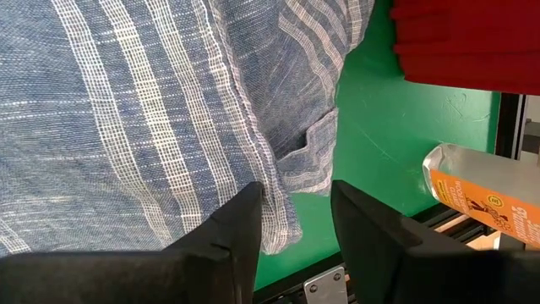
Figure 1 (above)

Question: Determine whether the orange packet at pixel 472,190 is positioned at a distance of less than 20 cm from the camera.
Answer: No

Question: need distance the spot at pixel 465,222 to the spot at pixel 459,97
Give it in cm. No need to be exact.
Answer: 19 cm

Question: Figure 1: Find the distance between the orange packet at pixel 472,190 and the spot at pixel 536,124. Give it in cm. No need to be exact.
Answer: 20 cm

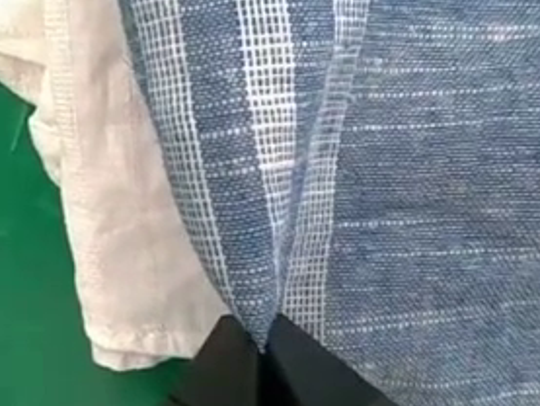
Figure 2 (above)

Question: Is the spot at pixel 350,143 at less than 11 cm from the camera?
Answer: No

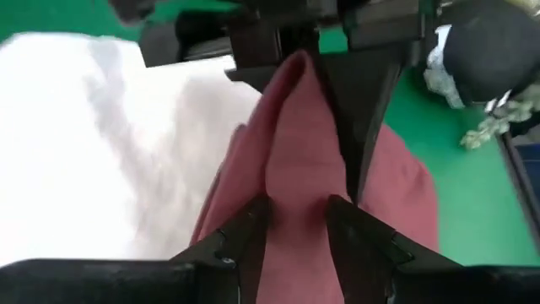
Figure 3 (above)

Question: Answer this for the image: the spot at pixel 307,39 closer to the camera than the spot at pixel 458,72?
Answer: Yes

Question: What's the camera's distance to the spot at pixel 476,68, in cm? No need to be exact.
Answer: 22 cm

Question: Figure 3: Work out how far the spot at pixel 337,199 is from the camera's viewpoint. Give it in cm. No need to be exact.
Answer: 10 cm

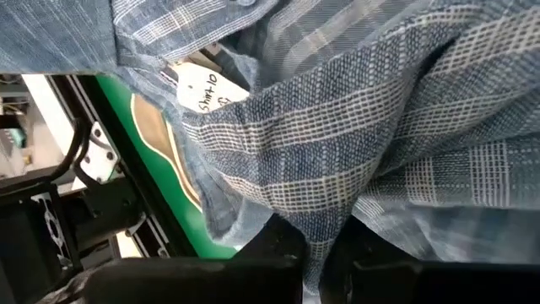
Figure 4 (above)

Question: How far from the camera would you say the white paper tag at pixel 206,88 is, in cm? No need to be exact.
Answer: 17 cm

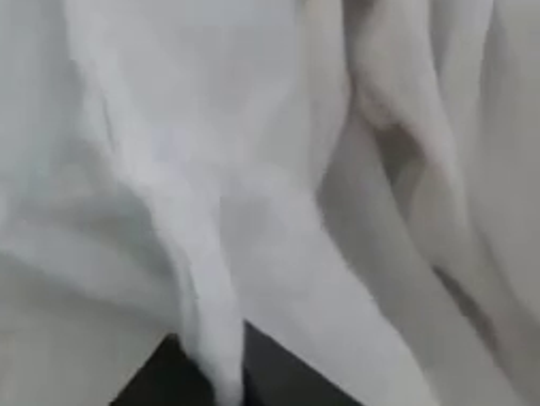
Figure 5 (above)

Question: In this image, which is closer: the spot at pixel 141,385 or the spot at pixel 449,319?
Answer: The spot at pixel 141,385

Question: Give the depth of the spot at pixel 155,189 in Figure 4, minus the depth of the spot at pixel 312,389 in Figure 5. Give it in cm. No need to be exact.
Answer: 21 cm

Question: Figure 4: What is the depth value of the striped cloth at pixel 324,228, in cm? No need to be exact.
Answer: 7 cm

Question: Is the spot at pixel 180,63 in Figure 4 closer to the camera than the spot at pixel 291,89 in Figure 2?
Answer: No

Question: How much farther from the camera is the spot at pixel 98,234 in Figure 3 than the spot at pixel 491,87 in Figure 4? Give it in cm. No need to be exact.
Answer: 7 cm

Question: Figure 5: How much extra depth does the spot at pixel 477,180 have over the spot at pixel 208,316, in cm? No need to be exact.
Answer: 8 cm

